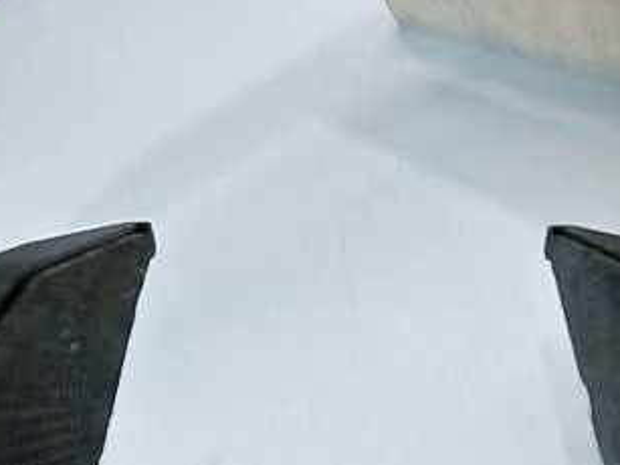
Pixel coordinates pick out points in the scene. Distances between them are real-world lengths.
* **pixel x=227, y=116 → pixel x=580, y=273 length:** 13.9 cm.
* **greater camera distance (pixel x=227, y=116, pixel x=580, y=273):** Pixel x=227, y=116.
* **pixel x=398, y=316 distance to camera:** 12.5 cm.
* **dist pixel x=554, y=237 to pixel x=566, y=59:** 6.4 cm.
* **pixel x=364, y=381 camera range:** 12.0 cm.
